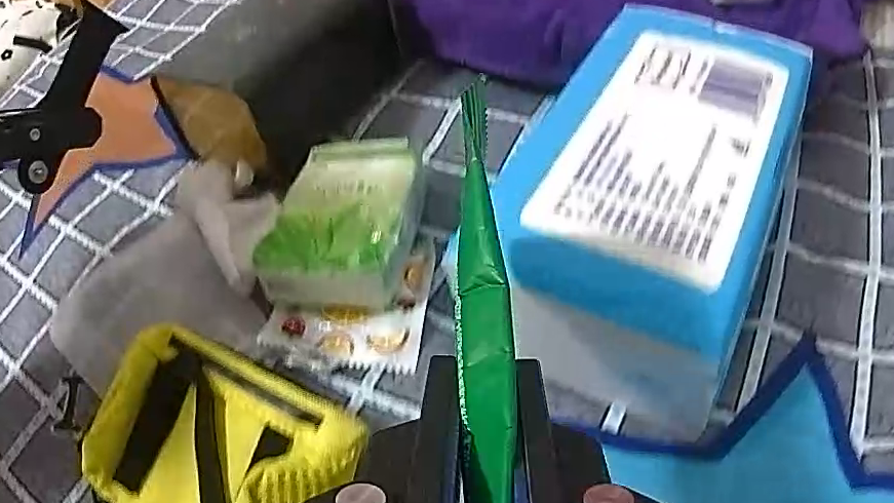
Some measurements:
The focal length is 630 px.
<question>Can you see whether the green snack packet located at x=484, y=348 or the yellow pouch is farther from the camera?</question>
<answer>the yellow pouch</answer>
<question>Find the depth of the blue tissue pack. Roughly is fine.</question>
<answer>around 8 inches</answer>
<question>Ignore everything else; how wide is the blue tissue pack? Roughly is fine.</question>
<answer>around 3 inches</answer>
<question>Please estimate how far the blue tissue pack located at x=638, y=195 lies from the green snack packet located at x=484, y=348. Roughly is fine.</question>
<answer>around 4 inches</answer>
